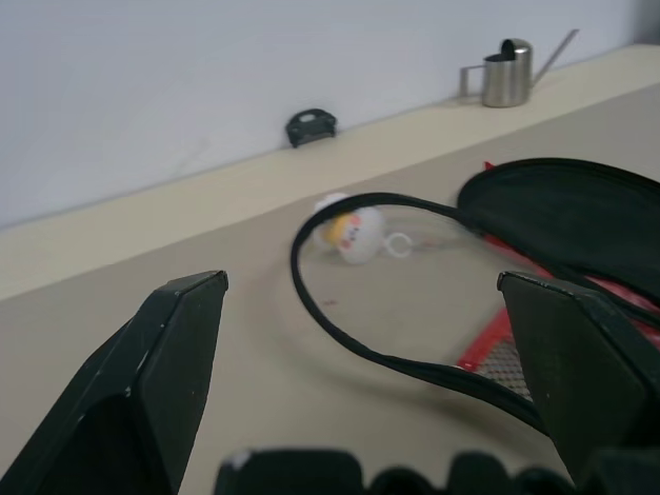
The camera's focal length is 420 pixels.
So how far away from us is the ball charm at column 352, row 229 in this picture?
Roughly 32.9 centimetres.

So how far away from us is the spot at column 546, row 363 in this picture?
Roughly 8.2 centimetres.

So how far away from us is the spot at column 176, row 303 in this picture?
Roughly 7.4 centimetres.

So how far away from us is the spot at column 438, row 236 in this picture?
Roughly 36.9 centimetres.

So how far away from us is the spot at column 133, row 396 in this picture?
Roughly 5.8 centimetres.

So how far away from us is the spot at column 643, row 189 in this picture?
Roughly 38.8 centimetres.

